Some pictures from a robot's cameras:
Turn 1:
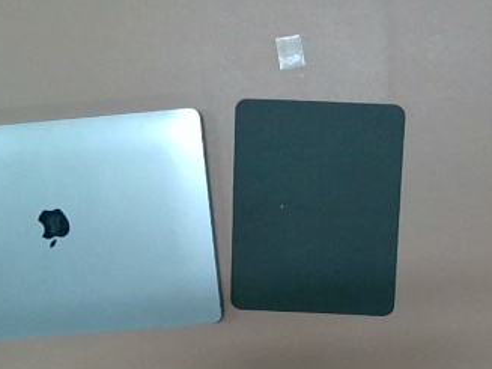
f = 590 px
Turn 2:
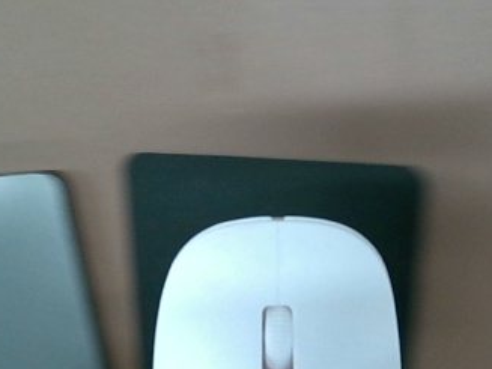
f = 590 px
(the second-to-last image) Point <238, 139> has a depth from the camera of fifty-seven centimetres.
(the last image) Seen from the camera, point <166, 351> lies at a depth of fourteen centimetres.
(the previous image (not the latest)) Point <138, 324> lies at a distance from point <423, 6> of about forty-one centimetres.
